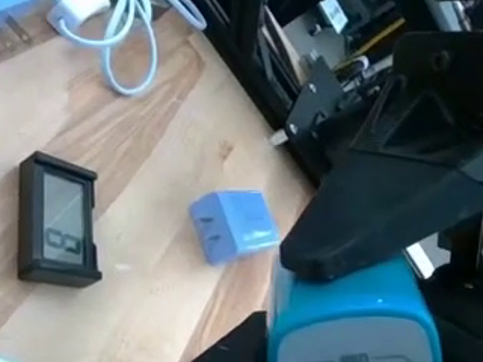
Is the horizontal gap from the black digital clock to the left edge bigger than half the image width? no
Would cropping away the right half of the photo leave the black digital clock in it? yes
